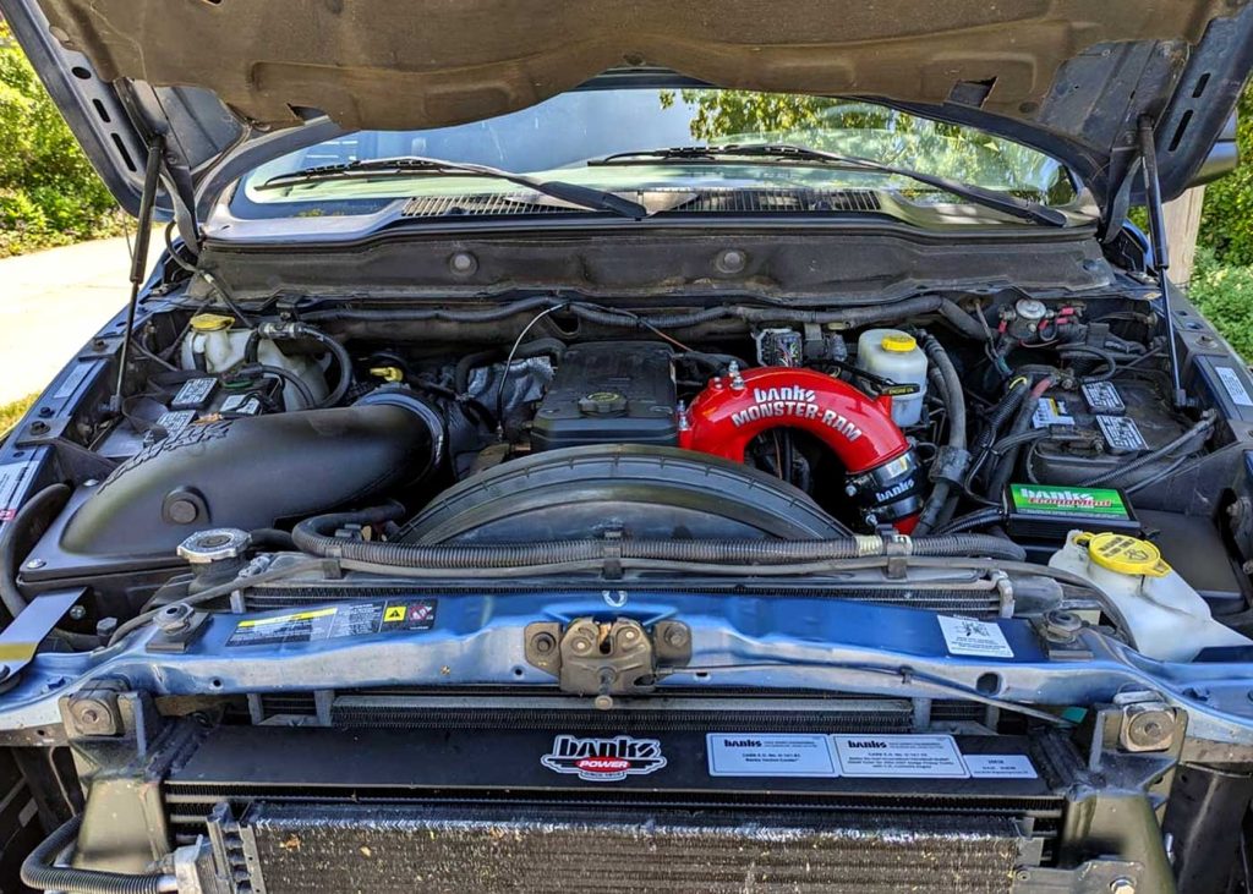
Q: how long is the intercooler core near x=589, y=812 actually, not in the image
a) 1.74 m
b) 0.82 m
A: b
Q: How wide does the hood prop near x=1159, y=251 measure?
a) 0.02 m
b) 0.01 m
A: a
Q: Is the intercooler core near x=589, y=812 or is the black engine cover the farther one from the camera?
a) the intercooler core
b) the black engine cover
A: b
